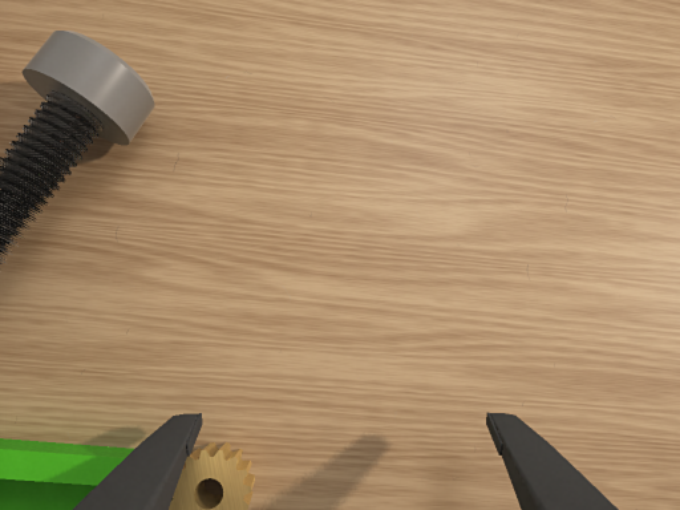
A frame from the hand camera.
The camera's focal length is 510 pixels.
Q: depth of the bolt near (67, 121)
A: 16.4 cm.
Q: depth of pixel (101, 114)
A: 16.6 cm.
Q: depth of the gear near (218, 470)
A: 15.2 cm.
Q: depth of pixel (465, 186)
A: 20.3 cm.
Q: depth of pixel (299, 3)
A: 21.5 cm.
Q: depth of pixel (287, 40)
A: 21.1 cm.
